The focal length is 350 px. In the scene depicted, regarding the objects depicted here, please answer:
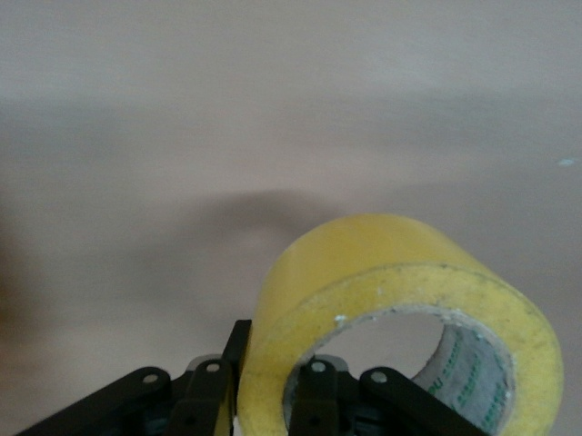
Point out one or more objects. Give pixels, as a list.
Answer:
- tape (400, 313)

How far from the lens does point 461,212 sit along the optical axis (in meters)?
0.242

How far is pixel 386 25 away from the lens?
7.87 inches

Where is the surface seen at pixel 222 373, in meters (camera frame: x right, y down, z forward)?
(-0.024, 0.051, 0.119)

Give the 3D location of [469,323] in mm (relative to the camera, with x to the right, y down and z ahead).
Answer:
(55, 32, 109)

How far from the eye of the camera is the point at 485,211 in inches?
9.60

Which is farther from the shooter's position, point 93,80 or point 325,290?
point 93,80

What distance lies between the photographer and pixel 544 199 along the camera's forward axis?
24.6cm

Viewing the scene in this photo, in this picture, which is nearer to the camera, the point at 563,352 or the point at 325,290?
the point at 325,290

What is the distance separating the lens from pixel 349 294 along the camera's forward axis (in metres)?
0.106

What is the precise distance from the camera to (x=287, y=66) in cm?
20.1

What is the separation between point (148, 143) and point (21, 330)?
0.155m

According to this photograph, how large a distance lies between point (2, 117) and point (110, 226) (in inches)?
3.17

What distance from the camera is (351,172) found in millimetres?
225

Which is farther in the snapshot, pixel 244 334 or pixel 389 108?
pixel 389 108

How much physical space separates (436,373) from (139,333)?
0.632 feet

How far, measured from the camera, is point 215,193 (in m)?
0.219

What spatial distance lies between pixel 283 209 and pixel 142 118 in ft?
0.324
